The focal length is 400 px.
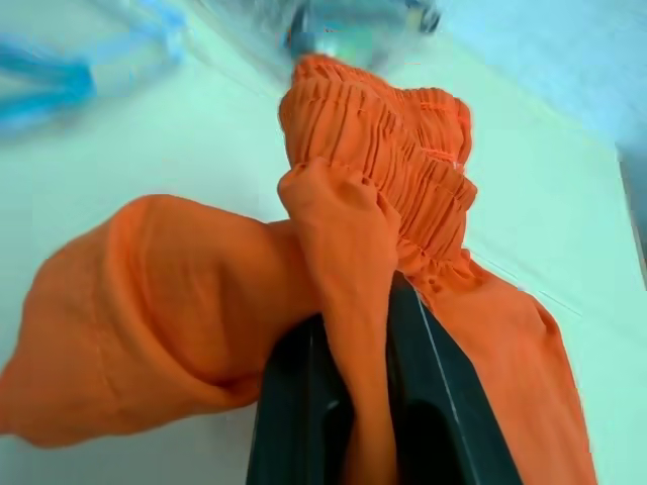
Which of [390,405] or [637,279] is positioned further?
[637,279]

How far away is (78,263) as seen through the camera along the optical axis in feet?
0.25

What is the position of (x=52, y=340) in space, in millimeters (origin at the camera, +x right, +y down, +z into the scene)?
(-49, 18, 72)

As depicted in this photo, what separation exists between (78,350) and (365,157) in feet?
0.24

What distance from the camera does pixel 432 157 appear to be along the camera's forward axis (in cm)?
13.0

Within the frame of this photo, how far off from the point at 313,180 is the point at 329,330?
1.14 inches

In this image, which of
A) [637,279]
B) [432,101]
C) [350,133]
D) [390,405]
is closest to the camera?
[390,405]

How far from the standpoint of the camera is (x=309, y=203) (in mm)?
72

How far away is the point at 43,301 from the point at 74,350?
1.2 centimetres

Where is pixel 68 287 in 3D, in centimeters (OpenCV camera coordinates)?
(-4.7, 0.9, 7.4)

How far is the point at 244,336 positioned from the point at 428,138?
97mm

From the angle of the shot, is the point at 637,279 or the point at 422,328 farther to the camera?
the point at 637,279

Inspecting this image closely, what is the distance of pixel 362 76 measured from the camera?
0.12m

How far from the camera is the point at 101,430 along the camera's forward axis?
7.5 centimetres

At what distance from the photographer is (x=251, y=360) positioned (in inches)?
2.94

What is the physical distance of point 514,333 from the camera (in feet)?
0.42

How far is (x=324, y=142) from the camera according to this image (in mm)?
93

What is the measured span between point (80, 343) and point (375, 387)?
53mm

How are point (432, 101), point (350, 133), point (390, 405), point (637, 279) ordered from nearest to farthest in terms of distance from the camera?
point (390, 405) → point (350, 133) → point (432, 101) → point (637, 279)

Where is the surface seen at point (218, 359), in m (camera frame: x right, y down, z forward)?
(-0.019, 0.022, 0.075)

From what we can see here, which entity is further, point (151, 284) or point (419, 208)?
point (419, 208)

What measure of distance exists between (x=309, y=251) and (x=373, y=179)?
38 millimetres

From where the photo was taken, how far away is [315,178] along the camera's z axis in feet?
0.25
